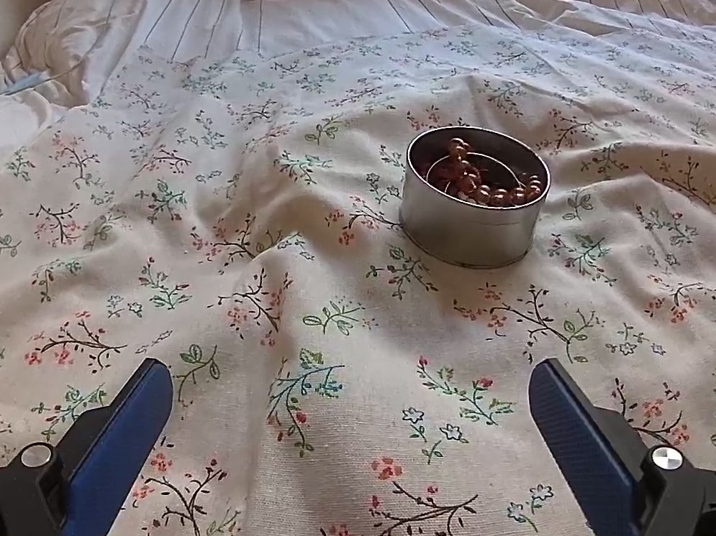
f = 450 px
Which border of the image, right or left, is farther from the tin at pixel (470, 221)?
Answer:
left
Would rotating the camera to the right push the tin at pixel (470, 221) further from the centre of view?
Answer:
no
